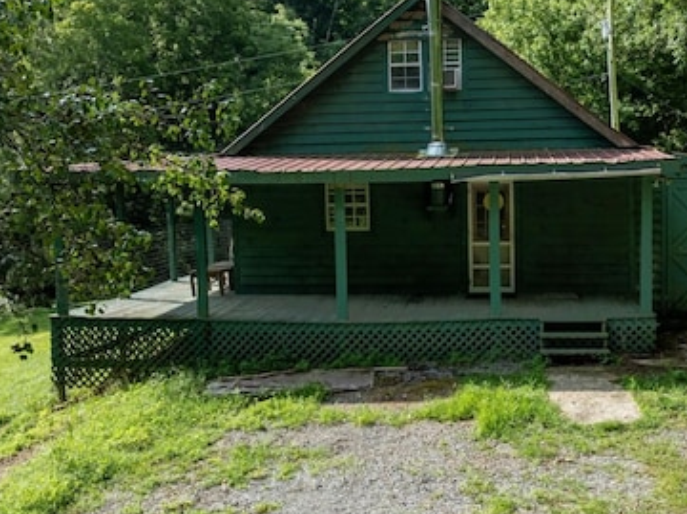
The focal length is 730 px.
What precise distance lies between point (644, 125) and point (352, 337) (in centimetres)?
1841

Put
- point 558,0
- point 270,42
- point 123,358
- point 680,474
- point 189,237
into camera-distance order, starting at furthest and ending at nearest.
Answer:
point 270,42 → point 558,0 → point 189,237 → point 123,358 → point 680,474

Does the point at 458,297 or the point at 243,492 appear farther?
the point at 458,297

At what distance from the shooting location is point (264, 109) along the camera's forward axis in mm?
26589

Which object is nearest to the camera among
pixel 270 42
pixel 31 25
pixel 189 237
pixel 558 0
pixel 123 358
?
pixel 31 25

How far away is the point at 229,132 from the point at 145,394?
18.8ft

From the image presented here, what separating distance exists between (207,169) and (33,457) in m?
4.82

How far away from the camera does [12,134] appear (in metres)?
4.44

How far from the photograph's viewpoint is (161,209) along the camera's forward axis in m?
21.6

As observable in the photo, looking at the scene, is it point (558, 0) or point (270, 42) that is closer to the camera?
point (558, 0)

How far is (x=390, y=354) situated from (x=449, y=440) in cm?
299

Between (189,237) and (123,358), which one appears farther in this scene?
(189,237)

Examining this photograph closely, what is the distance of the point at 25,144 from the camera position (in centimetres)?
424

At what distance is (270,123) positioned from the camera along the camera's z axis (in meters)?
12.1

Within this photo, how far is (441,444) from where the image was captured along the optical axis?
7.00 metres

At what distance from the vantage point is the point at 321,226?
488 inches

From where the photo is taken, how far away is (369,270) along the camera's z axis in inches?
486

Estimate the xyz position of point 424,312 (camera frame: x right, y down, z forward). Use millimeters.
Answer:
(1215, 816, 10662)

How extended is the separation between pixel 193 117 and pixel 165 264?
46.2 feet

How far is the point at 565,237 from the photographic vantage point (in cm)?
1149

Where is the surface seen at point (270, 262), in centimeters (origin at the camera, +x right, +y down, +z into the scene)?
(-121, 9, 1271)

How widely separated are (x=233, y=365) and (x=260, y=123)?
13.6ft

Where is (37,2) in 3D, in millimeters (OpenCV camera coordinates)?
(-1599, -1346, 4070)
